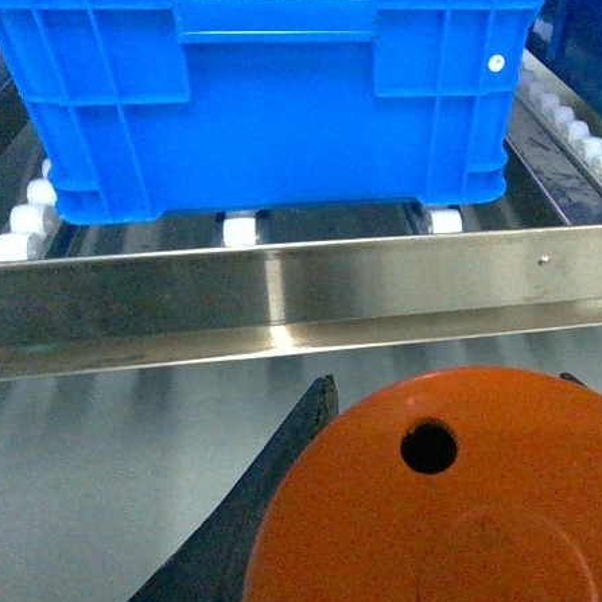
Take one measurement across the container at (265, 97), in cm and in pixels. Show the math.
True span ≈ 28.8 cm
Edge pixels: (23, 97), (511, 97)
Apparent span = 511 - 23 = 488 px
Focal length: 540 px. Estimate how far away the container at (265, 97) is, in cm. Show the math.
Distance = focal length · true span / apparent span = 540 · 28.8 / 488 = 31.9 cm
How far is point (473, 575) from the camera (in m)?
0.064
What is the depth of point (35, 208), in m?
0.382
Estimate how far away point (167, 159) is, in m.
0.334
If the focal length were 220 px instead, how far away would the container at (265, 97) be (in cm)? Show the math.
Distance = focal length · true span / apparent span = 220 · 28.8 / 488 = 13.0 cm
